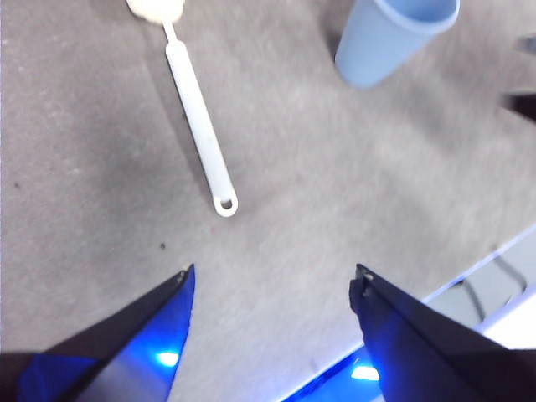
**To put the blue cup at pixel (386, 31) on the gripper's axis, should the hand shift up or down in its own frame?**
up

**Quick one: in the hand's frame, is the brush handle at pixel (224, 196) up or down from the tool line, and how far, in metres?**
down: 0.04 metres

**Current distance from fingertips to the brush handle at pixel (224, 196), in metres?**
0.21 metres

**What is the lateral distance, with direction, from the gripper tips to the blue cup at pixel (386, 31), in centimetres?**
right: 10 centimetres

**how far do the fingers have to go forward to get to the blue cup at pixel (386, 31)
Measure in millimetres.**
244 millimetres

